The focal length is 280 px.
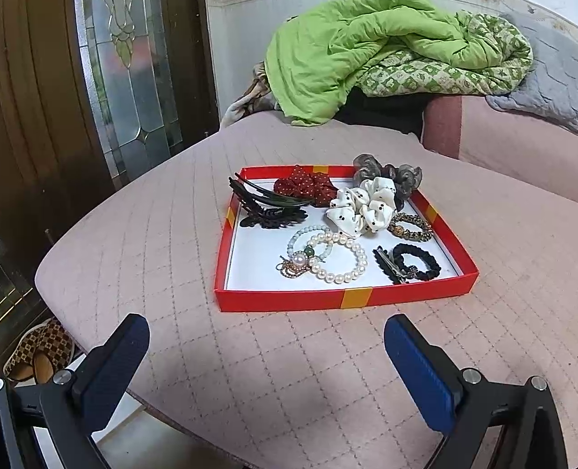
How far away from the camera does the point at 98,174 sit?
707 mm

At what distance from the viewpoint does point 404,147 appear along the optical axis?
617 mm

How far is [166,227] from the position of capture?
35.4cm

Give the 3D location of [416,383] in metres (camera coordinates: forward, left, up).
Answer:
(0.080, -0.045, -0.051)

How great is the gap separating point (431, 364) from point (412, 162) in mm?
565

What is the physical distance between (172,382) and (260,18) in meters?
1.23

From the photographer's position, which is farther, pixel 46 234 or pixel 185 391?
pixel 46 234

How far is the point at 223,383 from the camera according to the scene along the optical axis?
0.639 ft

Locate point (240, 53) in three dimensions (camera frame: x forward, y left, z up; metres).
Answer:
(1.028, 0.199, 0.799)

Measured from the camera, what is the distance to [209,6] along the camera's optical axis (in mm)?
845

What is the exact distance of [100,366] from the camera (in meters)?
0.07

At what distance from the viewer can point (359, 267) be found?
0.913ft

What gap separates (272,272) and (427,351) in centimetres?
21.0

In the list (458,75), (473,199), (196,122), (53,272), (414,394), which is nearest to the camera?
(414,394)

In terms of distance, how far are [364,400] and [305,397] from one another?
45 millimetres

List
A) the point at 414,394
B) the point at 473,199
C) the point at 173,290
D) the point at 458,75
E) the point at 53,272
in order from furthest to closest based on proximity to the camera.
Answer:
the point at 458,75, the point at 473,199, the point at 53,272, the point at 173,290, the point at 414,394

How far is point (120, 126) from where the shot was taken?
2.437ft

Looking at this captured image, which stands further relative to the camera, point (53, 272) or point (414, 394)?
point (53, 272)

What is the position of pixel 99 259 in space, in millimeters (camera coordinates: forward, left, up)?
(309, 252, -33)

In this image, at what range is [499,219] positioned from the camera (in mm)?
382

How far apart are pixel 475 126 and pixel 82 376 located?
0.83m

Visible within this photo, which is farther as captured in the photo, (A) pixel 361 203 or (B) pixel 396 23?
(B) pixel 396 23

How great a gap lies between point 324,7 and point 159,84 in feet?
2.09
